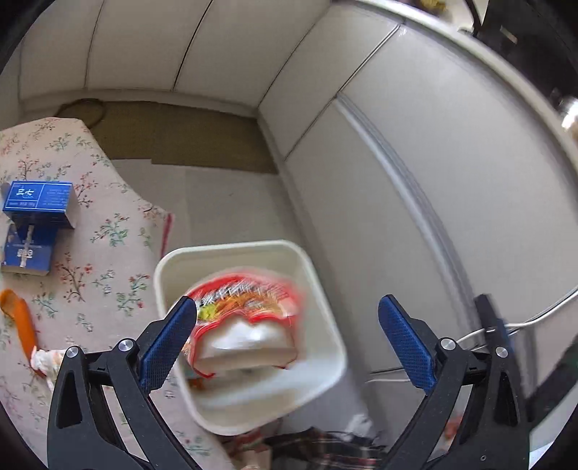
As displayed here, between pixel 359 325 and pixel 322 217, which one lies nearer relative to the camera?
pixel 359 325

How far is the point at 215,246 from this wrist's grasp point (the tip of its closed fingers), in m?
0.165

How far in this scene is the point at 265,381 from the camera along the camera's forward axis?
0.357 meters

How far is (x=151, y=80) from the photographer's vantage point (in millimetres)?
573

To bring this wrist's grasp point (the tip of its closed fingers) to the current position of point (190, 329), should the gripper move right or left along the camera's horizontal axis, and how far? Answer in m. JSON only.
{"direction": "left", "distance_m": 0.049}

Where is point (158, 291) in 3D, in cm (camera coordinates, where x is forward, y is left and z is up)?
(20.0, 13.7, -5.7)

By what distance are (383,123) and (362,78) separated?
15.8 centimetres

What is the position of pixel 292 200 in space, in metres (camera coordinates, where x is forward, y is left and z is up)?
(0.791, -0.012, 0.128)

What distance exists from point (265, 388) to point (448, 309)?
0.380m

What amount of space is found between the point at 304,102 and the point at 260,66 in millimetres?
292

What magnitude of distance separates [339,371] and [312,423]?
330mm

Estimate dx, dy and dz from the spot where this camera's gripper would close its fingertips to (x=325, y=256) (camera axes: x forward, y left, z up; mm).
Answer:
(491, -102, -20)

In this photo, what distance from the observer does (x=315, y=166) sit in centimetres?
63.2

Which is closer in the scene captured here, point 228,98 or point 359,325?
point 359,325

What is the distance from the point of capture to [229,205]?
0.652 meters

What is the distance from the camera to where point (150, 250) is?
22.5 cm

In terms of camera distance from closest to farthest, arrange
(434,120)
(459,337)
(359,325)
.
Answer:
1. (459,337)
2. (434,120)
3. (359,325)

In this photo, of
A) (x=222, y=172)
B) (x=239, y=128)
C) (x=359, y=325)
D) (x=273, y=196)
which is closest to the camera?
(x=359, y=325)

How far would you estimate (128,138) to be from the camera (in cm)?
55.2

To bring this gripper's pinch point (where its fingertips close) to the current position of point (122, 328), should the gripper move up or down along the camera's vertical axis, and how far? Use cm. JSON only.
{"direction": "down", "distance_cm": 5.6}

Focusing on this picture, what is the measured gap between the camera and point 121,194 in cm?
22.5

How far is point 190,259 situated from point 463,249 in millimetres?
452

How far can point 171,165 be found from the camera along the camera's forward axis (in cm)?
60.3

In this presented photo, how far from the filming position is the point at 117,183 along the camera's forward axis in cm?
22.7

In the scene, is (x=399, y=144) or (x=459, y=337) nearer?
(x=459, y=337)

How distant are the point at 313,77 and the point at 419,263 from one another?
0.652 m

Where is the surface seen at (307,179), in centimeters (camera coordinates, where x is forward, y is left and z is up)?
(66.6, -5.5, 17.3)
